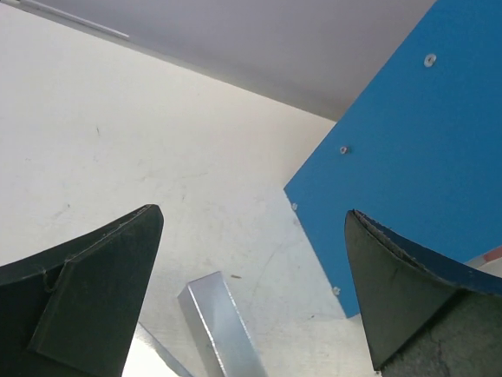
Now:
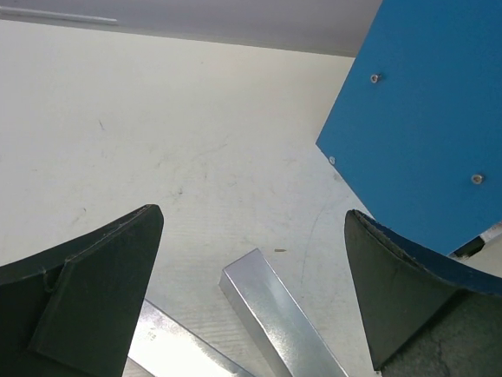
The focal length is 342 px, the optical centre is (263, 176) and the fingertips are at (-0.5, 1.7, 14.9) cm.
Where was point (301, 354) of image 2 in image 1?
[240, 371]
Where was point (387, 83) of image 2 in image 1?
[353, 156]
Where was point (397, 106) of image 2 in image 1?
[357, 176]
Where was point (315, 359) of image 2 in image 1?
[251, 375]
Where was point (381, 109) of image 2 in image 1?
[344, 176]
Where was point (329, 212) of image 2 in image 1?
[284, 251]
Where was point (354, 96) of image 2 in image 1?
[324, 159]
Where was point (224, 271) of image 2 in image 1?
[187, 285]
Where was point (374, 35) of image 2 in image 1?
[351, 117]
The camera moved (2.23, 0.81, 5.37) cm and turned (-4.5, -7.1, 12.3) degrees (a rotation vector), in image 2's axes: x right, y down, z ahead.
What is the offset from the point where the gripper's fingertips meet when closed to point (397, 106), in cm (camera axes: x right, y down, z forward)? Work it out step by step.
Same point in image 1: (357, 176)
Lens distortion: small
Without the rotation = (357, 176) rotated by (4.5, 7.1, -12.3) degrees = (400, 123)
Parallax in y = 123 - 106 = 17 px
Pixels from centre = 123 - 176 = -53 px
Depth = (focal length · move down - pixels from centre · move ahead) / parallax = (342 · 0.81 - (-53) · 5.37) / 17 = (277.02 - (-284.61)) / 17 = 561.63 / 17 = 33.0 cm
Right of the camera = (x - centre x) · depth / focal length = (397 - 263) · 33.0 / 342 = 12.9 cm
Down from the camera = (y - centre y) · depth / focal length = (106 - 176) · 33.0 / 342 = -6.8 cm
From the fingertips = (right, down, depth) - fingertips = (12.9, -6.8, 33.0) - (-0.5, 1.7, 14.9) = (13.4, -8.5, 18.1) cm
Would the fingertips close on that exact spot? no
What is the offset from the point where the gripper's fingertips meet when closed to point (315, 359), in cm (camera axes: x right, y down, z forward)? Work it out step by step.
Same point in image 1: (251, 375)
Lens distortion: small
Without the rotation = (251, 375) rotated by (4.5, 7.1, -12.3) degrees = (331, 336)
Parallax in y = 336 - 359 = -23 px
Pixels from centre = 336 - 176 = 160 px
Depth = (focal length · move down - pixels from centre · move ahead) / parallax = (342 · 0.81 - 160 · 5.37) / (-23) = (277.02 - 859.2) / (-23) = -582.18 / (-23) = 25.3 cm
Right of the camera = (x - centre x) · depth / focal length = (315 - 263) · 25.3 / 342 = 3.8 cm
Down from the camera = (y - centre y) · depth / focal length = (359 - 176) · 25.3 / 342 = 13.5 cm
From the fingertips = (right, down, depth) - fingertips = (3.8, 13.5, 25.3) - (-0.5, 1.7, 14.9) = (4.3, 11.8, 10.4) cm
Would the fingertips close on that exact spot? no
